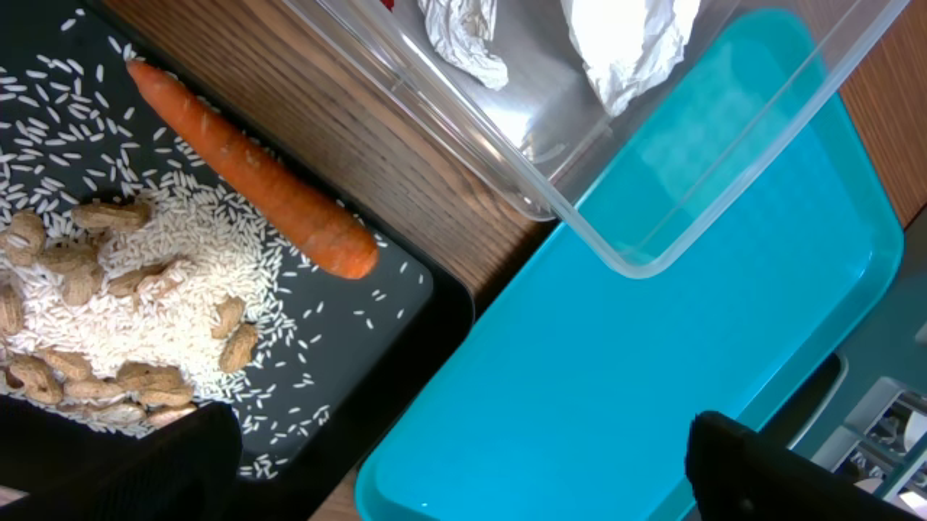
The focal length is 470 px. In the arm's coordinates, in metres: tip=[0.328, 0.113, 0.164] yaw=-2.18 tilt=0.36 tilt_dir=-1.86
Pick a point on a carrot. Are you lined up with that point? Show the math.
Carrot: at (310, 219)
Where the gripper would land: (361, 236)
Offset right in the picture ≈ -0.022 m
Offset up in the picture ≈ 0.009 m
Picture right, in the arm's axes = (cos(yaw), sin(yaw)) = (cos(-2.18), sin(-2.18)) = (-0.572, -0.820)
Picture up, in the arm's axes = (-sin(yaw), cos(yaw)) = (0.820, -0.572)
Move = offset right · picture right + offset up · picture up = -0.022 · (-0.572, -0.820) + 0.009 · (0.820, -0.572) = (0.020, 0.013) m
Target = tip + move = (0.328, 0.113) + (0.020, 0.013) = (0.348, 0.126) m
Distance to move = √(0.020² + 0.013²) = 0.024 m
Lined up (within 0.02 m)? 0.024 ≥ 0.02, so no
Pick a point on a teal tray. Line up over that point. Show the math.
Teal tray: at (539, 434)
Where the gripper would land: (361, 236)
Offset right in the picture ≈ 0.120 m
Offset up in the picture ≈ -0.170 m
Picture right, in the arm's axes = (cos(yaw), sin(yaw)) = (cos(-2.18), sin(-2.18)) = (-0.572, -0.820)
Picture up, in the arm's axes = (-sin(yaw), cos(yaw)) = (0.820, -0.572)
Move = offset right · picture right + offset up · picture up = 0.120 · (-0.572, -0.820) + (-0.170) · (0.820, -0.572) = (-0.208, -0.001) m
Target = tip + move = (0.328, 0.113) + (-0.208, -0.001) = (0.120, 0.112) m
Distance to move = √((-0.208)² + (-0.001)²) = 0.208 m
Lined up before moving (within 0.02 m)? 0.208 ≥ 0.02, so no
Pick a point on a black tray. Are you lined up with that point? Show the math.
Black tray: at (284, 498)
Where the gripper would land: (361, 236)
Offset right in the picture ≈ -0.053 m
Offset up in the picture ≈ -0.158 m
Picture right, in the arm's axes = (cos(yaw), sin(yaw)) = (cos(-2.18), sin(-2.18)) = (-0.572, -0.820)
Picture up, in the arm's axes = (-sin(yaw), cos(yaw)) = (0.820, -0.572)
Move = offset right · picture right + offset up · picture up = -0.053 · (-0.572, -0.820) + (-0.158) · (0.820, -0.572) = (-0.099, 0.134) m
Target = tip + move = (0.328, 0.113) + (-0.099, 0.134) = (0.229, 0.247) m
Distance to move = √((-0.099)² + 0.134²) = 0.167 m
Lined up (within 0.02 m)? 0.167 ≥ 0.02, so no
